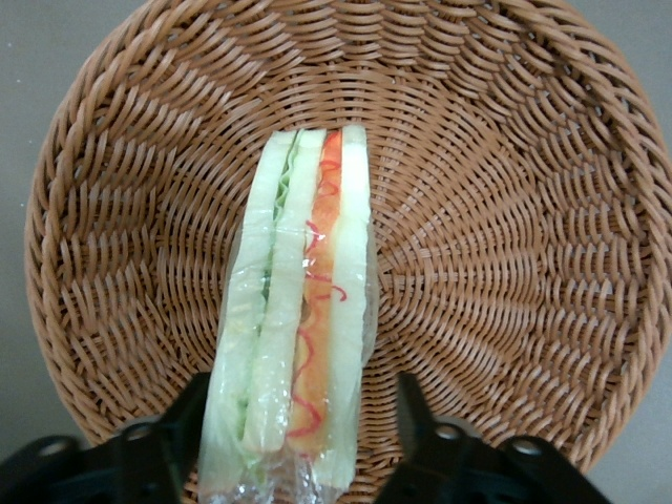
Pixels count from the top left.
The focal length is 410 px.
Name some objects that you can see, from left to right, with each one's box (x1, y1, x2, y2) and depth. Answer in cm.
1. brown wicker basket: [25, 0, 672, 502]; 21.6 cm
2. plastic wrapped sandwich: [198, 125, 378, 504]; 13.6 cm

